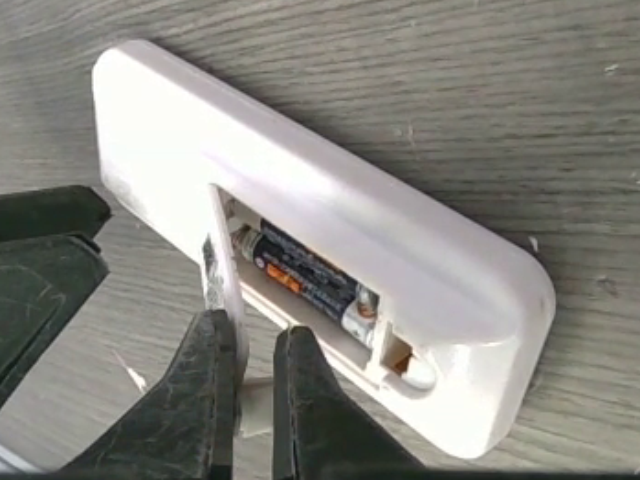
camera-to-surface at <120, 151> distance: 21.1 cm
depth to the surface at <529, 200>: 14.8 cm
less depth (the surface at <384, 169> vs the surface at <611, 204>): the surface at <611, 204>
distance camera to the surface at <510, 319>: 14.0 cm
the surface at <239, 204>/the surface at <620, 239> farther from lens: the surface at <239, 204>
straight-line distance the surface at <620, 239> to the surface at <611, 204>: 0.6 cm
